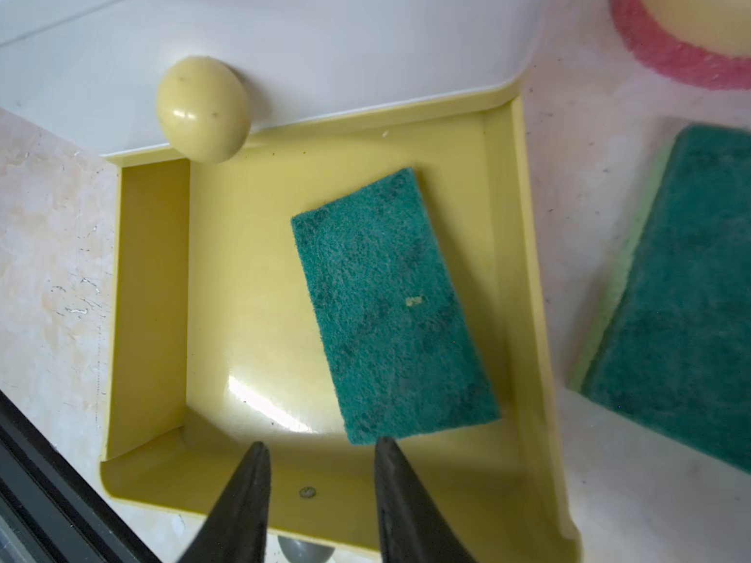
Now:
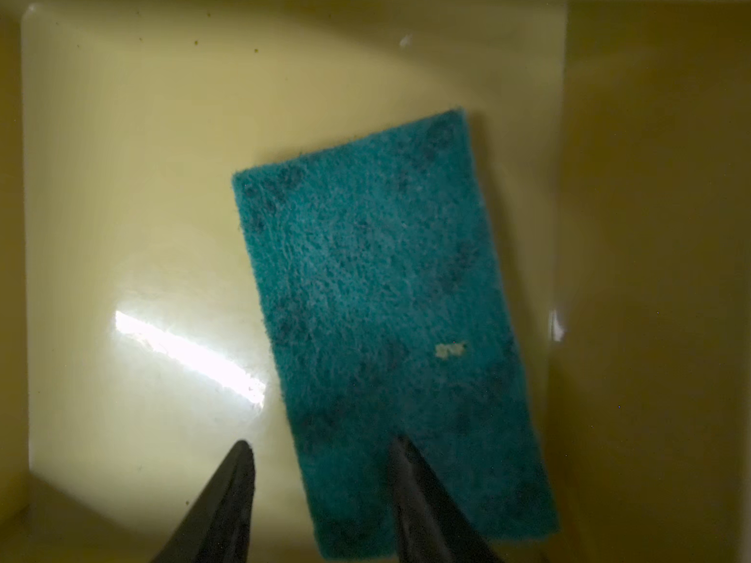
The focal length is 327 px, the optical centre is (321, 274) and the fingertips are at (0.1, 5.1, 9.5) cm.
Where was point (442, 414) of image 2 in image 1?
[413, 341]
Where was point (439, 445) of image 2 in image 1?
[414, 362]
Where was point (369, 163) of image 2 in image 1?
[361, 202]
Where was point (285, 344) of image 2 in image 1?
[321, 306]
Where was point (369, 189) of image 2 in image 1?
[362, 216]
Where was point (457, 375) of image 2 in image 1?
[421, 316]
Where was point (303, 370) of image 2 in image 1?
[332, 321]
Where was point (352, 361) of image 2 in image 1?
[358, 314]
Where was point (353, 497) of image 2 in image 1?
[365, 400]
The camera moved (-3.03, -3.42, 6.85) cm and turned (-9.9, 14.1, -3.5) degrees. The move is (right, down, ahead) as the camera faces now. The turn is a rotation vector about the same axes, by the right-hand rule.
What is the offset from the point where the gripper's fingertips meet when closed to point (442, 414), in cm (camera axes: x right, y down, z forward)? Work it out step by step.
In image 1: (413, 341)
Lens distortion: small
Without the rotation = (413, 341) rotated by (9.9, -14.1, 3.5) degrees = (327, 285)
Disparity in y = 285 − 414 = -129 px
Pixels from centre = 285 − 274 = 11 px
Depth = (focal length × move down − pixels from centre × move ahead) ÷ disparity = (327 × (-3.42) − 11 × 6.85) ÷ (-129) = (-1118.34 − 75.35) ÷ (-129) = -1193.69 ÷ (-129) = 9.3 cm
Right of the camera ≈ 3.5 cm
Down from the camera ≈ 3.7 cm
Offset = (right, down, depth) − fingertips = (3.5, 3.7, 9.3) − (0.1, 5.1, 9.5) = (3.4, -1.4, -0.2) cm
Between the fingers? maybe
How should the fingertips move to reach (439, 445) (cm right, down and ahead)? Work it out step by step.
In image 1: (414, 362)
Lens distortion: small
Without the rotation = (414, 362) rotated by (9.9, -14.1, 3.5) degrees = (326, 304)
Disparity in y = 304 − 445 = -141 px
Pixels from centre = 304 − 274 = 30 px
Depth = (focal length × move down − pixels from centre × move ahead) ÷ disparity = (327 × (-3.42) − 30 × 6.85) ÷ (-141) = (-1118.34 − 205.5) ÷ (-141) = -1323.84 ÷ (-141) = 9.4 cm
Right of the camera ≈ 3.4 cm
Down from the camera ≈ 4.6 cm
Offset = (right, down, depth) − fingertips = (3.4, 4.6, 9.4) − (0.1, 5.1, 9.5) = (3.3, -0.5, -0.1) cm
Between the fingers? maybe
